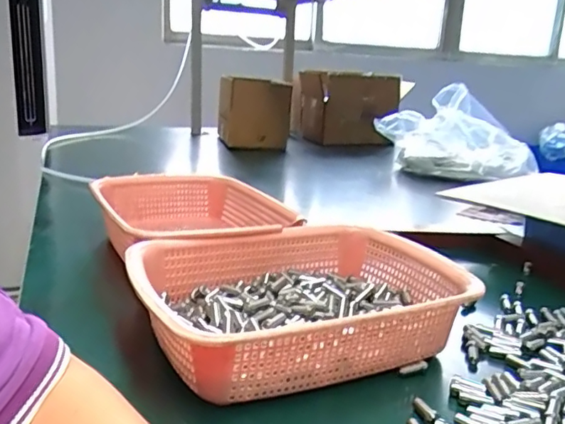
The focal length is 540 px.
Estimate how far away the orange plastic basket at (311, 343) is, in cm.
50.5
